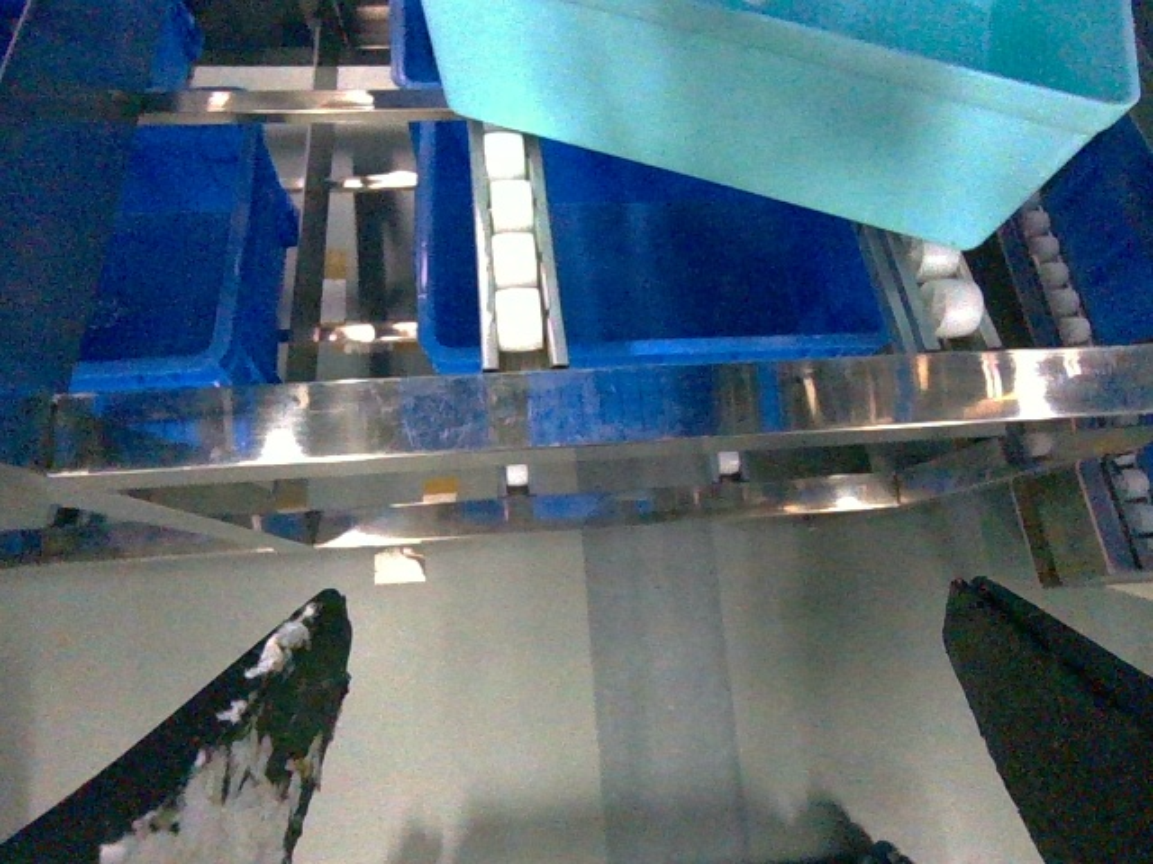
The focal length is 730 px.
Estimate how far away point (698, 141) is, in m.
0.370
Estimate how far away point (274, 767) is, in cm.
7.9
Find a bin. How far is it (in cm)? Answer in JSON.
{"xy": [775, 92], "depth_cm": 32.9}
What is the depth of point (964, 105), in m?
0.310
